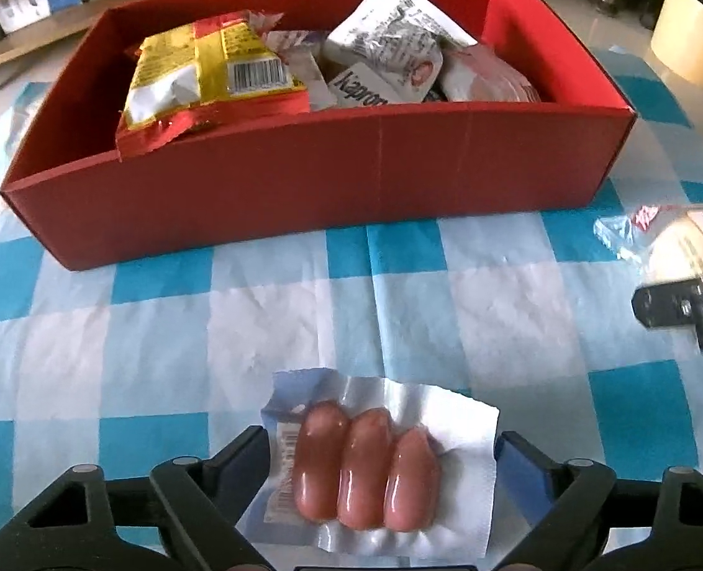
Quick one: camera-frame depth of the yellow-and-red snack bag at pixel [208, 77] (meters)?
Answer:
0.162 m.
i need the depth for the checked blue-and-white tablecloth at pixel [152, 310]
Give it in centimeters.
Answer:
20.5 cm.
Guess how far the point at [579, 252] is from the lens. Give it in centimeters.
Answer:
21.4 cm.
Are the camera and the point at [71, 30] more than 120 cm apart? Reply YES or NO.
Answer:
NO.
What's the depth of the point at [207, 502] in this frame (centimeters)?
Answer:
8.0 cm.
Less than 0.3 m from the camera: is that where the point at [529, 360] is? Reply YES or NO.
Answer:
YES.
